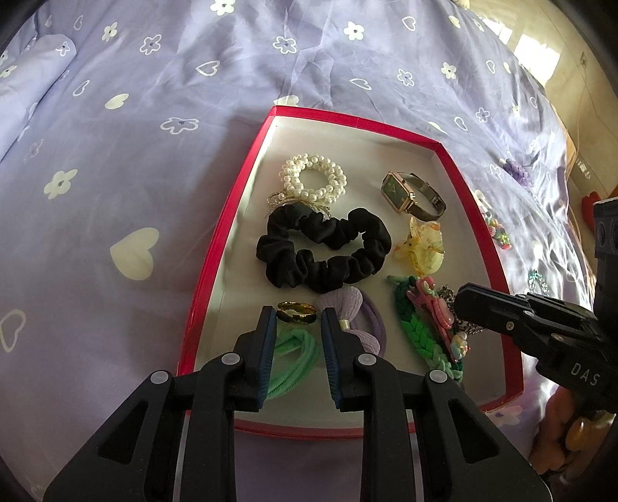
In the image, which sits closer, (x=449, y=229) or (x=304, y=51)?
(x=449, y=229)

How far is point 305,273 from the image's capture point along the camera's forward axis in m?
0.136

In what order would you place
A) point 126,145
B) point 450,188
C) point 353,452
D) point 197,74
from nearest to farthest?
point 353,452 → point 126,145 → point 450,188 → point 197,74

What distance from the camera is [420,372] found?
0.389ft

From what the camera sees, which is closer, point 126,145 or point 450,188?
point 126,145

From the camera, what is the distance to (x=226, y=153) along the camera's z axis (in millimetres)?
190

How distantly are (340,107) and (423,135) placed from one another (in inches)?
5.01

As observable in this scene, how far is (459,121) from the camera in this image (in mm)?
356

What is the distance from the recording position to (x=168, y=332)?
109 mm

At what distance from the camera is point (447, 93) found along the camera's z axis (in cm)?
36.3

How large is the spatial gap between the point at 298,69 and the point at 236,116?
16.6cm

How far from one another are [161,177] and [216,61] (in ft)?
0.806

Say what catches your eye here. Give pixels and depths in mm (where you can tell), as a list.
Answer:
- gold ring [295,311]
- green-faced wristwatch [411,192]: 179 mm
- black fabric scrunchie [322,251]: 156 mm
- white floor [554,61]
- pearl bracelet [313,179]

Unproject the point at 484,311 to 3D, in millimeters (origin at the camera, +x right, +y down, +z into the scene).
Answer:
(104, 32, 100)

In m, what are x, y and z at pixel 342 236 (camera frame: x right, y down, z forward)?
(0.029, -0.012, 0.154)

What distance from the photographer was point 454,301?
0.383 ft

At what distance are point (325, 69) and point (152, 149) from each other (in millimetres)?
301

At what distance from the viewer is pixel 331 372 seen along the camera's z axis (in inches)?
3.19
